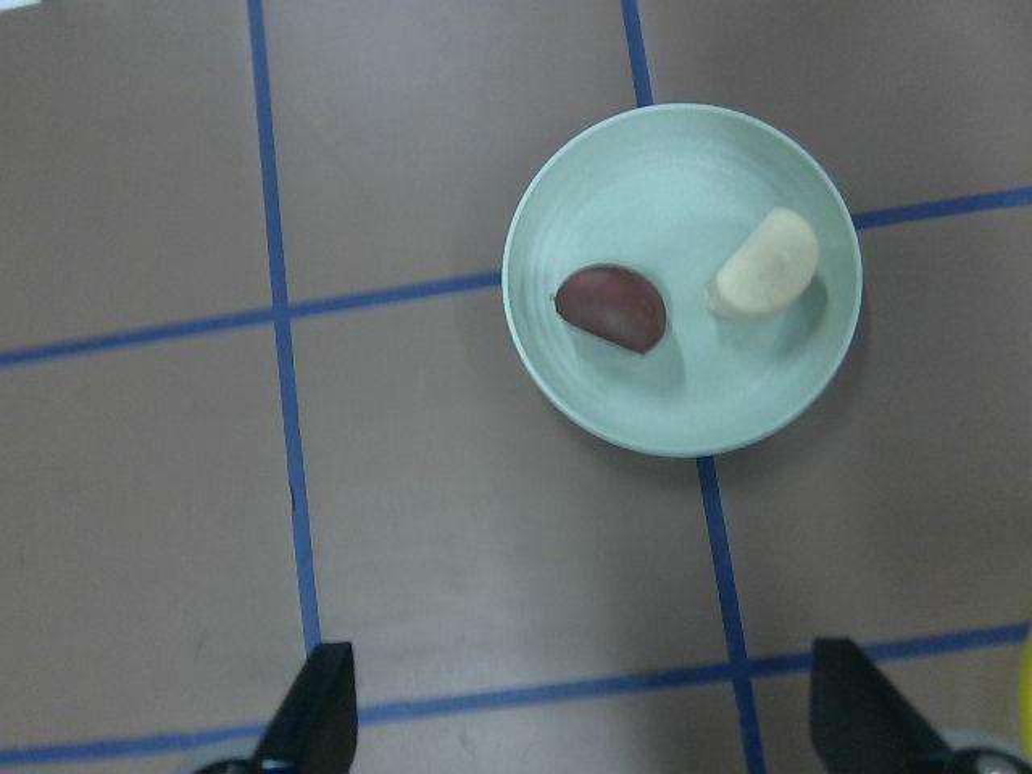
Tell me the width of the plate located at (x=661, y=189) in the real world. roughly 199 mm
